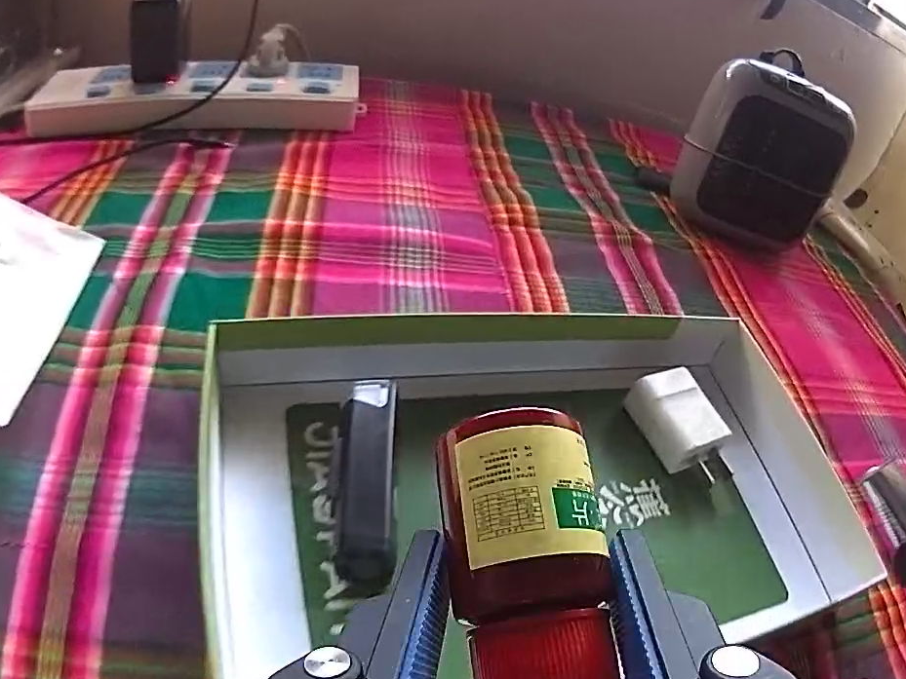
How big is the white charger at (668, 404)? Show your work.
Physical size ≈ 4.3 cm
Endpoints: (648, 375), (703, 457)
Size in pixels = sqrt((703 - 648)^2 + (457 - 375)^2) = 99 px
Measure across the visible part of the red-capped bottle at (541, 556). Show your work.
Physical size ≈ 2.9 cm
Endpoints: (449, 568), (606, 549)
Size in pixels = sqrt((606 - 449)^2 + (568 - 549)^2) = 158 px
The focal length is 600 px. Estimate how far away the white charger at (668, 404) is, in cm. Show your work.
Depth = focal length * physical size / size in pixels = 600 * 4.3 / 99 = 26.1 cm
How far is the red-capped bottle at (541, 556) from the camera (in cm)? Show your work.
Depth = focal length * physical size / size in pixels = 600 * 2.9 / 158 = 11.0 cm
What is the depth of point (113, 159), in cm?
29.0
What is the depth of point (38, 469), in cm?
17.1
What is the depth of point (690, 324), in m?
0.28
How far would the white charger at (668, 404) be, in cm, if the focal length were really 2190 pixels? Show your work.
Depth = focal length * physical size / size in pixels = 2190 * 4.3 / 99 = 95.1 cm
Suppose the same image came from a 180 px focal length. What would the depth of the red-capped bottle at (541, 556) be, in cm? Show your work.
Depth = focal length * physical size / size in pixels = 180 * 2.9 / 158 = 3.3 cm
